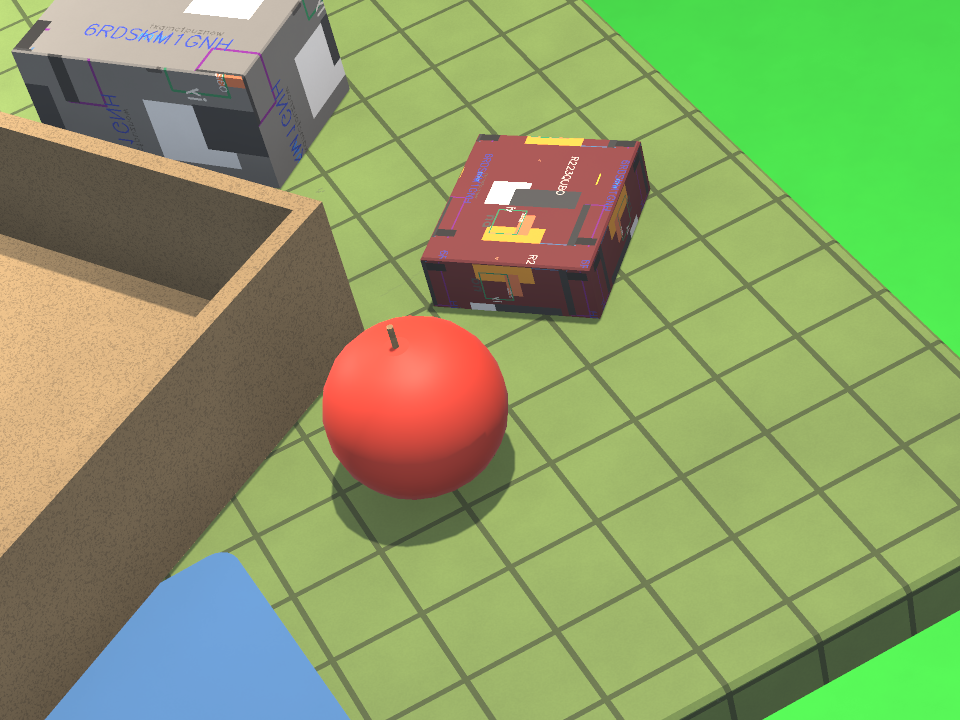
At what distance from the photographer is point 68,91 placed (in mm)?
1050

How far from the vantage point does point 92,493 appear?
831mm

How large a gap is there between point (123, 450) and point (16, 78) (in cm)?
36.4

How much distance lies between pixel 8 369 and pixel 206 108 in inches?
5.70

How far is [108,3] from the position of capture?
1057mm

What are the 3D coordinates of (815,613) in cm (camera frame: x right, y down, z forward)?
(11.7, 8.8, 80.7)

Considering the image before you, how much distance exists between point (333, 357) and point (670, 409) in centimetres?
14.1

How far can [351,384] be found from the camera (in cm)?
85.0

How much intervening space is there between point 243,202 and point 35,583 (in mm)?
184

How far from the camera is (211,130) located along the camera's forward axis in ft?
3.372

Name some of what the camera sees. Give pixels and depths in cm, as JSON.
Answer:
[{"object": "box", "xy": [537, 225], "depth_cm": 94.1}]

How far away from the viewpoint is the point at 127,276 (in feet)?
3.307

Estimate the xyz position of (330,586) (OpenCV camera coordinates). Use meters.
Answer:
(-0.056, 0.084, 0.862)

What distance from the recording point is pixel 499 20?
109.6 cm

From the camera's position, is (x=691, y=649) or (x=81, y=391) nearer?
(x=691, y=649)

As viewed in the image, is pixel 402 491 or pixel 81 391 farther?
pixel 81 391

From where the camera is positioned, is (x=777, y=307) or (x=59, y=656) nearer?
(x=59, y=656)

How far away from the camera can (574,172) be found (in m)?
0.960
